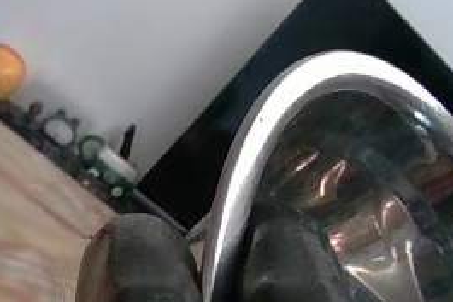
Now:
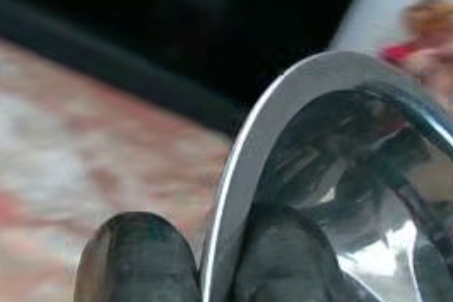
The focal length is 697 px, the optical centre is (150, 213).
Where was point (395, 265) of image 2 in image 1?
moved
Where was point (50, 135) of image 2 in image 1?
hidden
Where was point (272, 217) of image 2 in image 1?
on the gripper
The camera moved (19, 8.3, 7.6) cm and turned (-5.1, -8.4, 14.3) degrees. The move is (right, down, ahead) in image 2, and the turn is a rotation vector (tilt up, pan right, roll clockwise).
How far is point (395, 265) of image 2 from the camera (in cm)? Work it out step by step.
Match in image 1: it moved, so can't triangulate
Depth ≈ 17.7 cm
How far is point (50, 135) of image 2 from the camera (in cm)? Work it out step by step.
Match in image 1: hidden, so can't triangulate
Depth ≈ 61.0 cm
